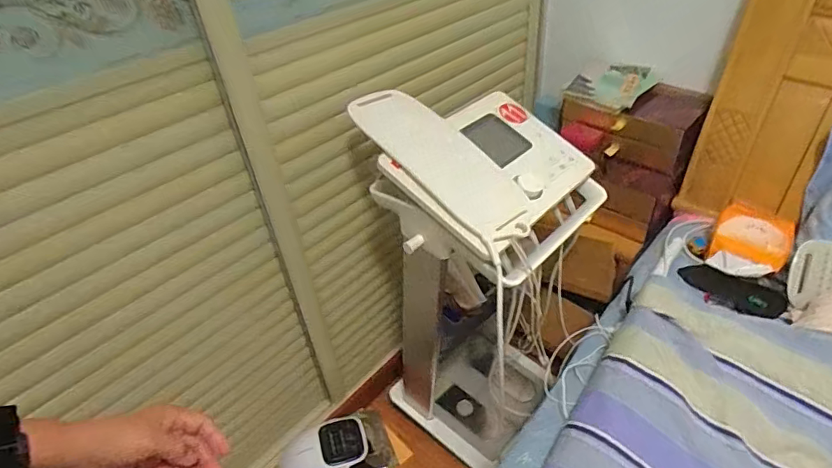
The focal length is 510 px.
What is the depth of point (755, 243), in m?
1.10
